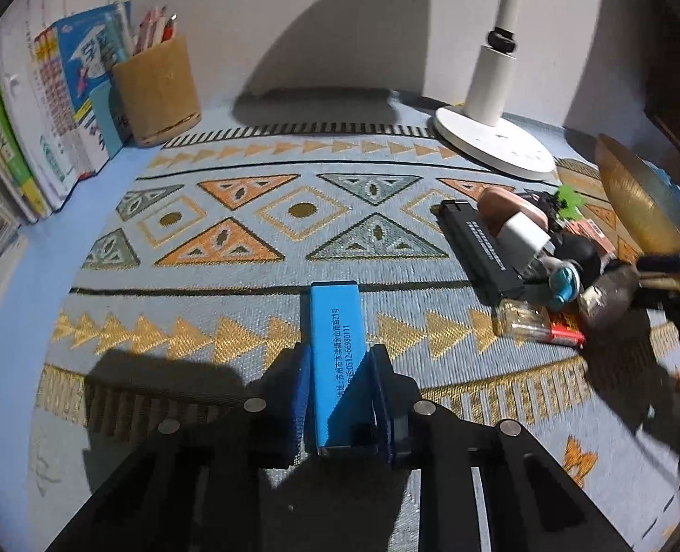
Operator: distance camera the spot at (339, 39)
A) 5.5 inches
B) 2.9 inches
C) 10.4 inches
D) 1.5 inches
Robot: C
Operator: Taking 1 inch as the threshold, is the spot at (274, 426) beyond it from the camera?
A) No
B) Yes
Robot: B
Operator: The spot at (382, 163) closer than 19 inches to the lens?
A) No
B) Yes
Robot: B
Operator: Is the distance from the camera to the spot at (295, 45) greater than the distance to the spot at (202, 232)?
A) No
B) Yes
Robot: B
